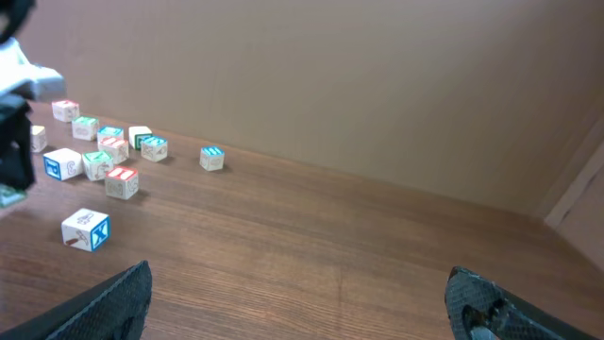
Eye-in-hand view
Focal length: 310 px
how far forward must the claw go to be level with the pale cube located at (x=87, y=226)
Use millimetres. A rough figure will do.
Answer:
180
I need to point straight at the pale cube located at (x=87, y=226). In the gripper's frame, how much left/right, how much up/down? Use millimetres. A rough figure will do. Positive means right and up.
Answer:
[-214, -107]
